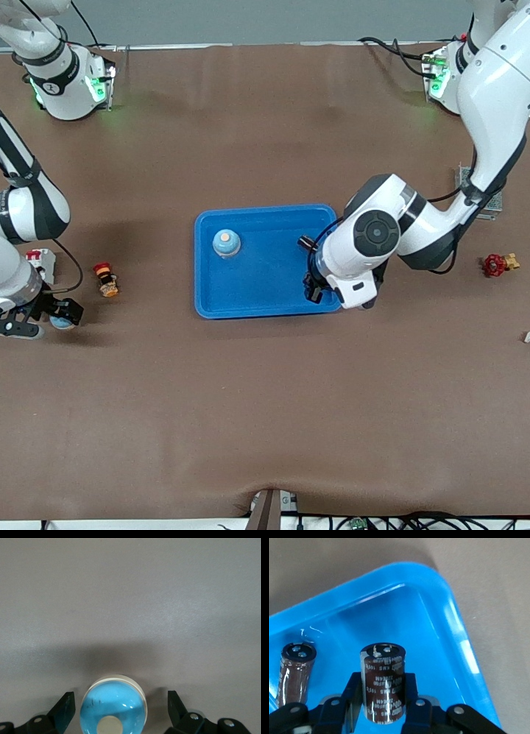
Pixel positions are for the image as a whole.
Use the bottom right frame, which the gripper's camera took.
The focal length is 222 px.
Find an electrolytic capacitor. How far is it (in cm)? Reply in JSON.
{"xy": [382, 681], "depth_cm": 13.7}
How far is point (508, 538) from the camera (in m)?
0.170
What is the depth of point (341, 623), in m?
0.199
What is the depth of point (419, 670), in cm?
21.4
